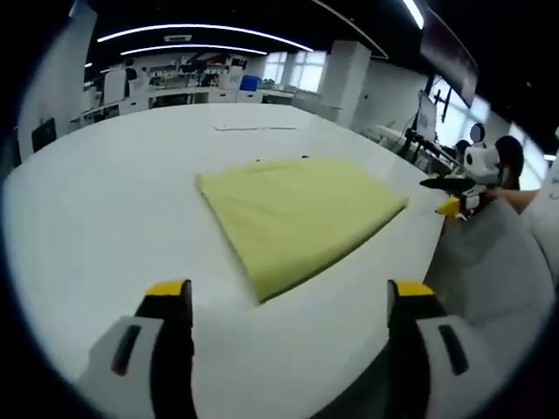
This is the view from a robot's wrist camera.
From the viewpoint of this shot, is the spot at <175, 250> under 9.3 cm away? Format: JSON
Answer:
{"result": false}
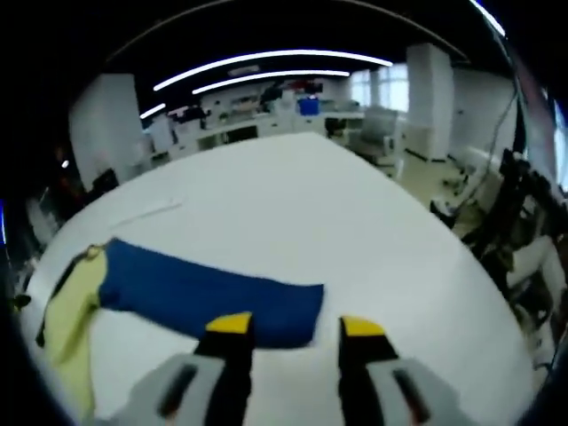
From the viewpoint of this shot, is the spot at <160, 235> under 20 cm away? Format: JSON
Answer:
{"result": false}
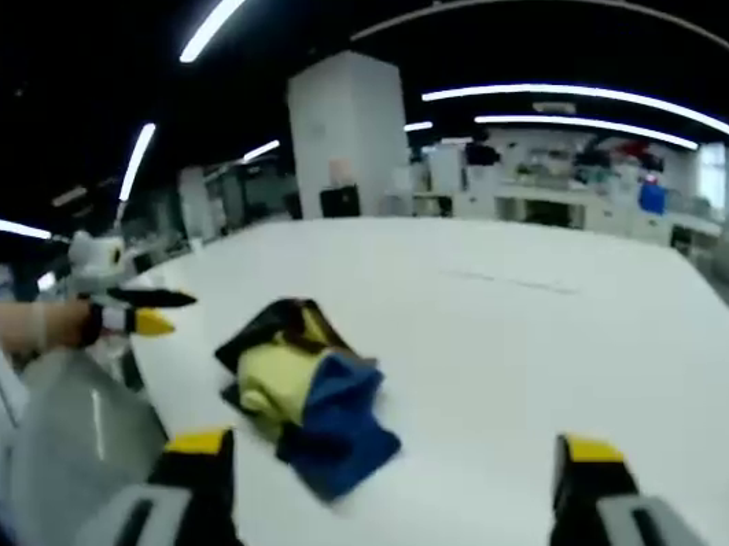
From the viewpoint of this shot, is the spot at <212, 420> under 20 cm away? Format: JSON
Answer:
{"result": false}
